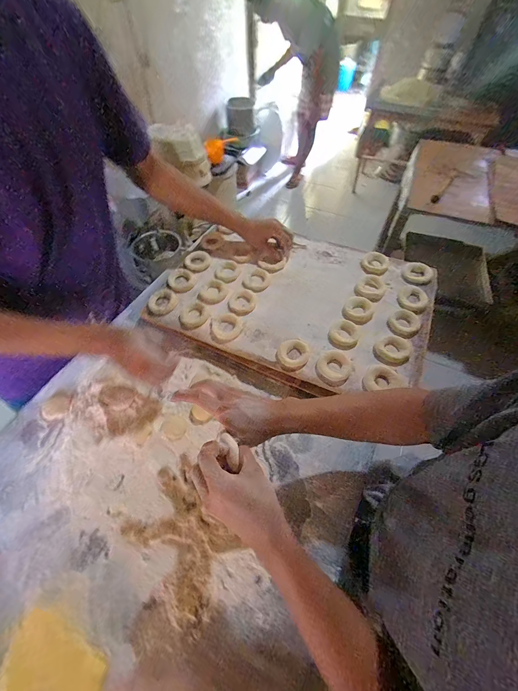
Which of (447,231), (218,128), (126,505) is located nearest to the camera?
(126,505)

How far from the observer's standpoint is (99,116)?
1.919 ft

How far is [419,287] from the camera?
0.690 metres

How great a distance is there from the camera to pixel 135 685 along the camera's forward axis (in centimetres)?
37.0

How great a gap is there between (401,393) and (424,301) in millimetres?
333

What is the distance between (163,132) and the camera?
5.057 ft

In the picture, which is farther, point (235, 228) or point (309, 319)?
point (235, 228)

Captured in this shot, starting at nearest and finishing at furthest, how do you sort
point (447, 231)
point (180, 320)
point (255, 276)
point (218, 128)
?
point (180, 320), point (255, 276), point (447, 231), point (218, 128)

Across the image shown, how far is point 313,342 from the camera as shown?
604 mm

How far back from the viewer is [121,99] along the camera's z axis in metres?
0.593

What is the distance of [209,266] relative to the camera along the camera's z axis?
28.78 inches

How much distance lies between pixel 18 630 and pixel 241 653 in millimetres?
308

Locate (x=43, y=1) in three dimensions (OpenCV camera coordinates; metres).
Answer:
(-0.337, -0.539, 0.451)

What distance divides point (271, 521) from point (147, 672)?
285 millimetres

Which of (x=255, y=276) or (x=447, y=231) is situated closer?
(x=255, y=276)

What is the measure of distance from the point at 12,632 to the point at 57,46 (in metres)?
0.906

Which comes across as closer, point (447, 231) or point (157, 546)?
point (157, 546)

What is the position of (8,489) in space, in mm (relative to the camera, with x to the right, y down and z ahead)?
(-432, 248, 497)

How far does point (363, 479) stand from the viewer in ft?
1.634

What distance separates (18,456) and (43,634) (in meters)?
0.275

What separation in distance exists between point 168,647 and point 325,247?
82.8 centimetres

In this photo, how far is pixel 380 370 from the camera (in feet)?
1.848

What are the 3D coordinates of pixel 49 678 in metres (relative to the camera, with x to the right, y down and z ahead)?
(-0.266, 0.422, 0.365)
